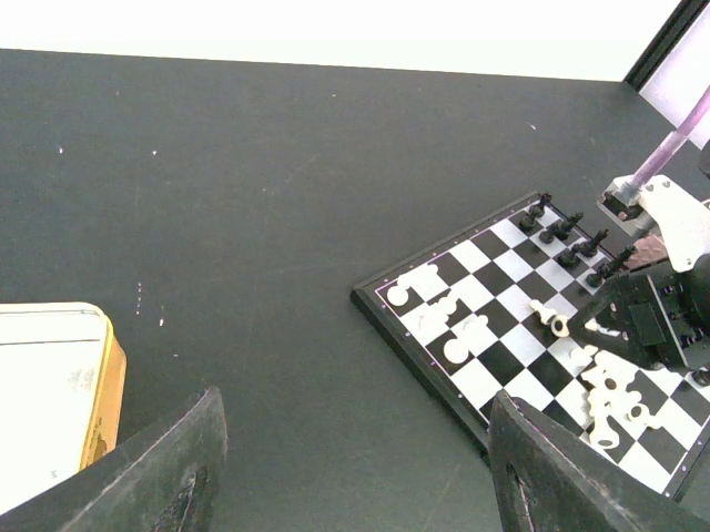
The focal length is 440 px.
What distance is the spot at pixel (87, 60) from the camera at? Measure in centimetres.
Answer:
That's 53 cm.
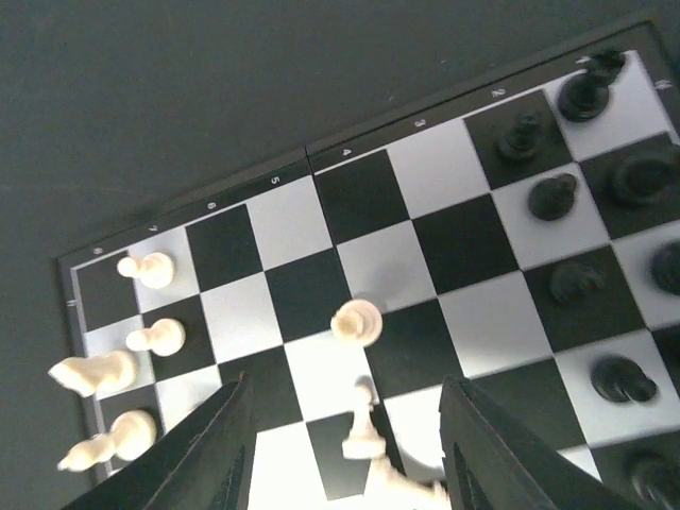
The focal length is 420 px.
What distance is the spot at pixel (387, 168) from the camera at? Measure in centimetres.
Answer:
That's 17 cm.
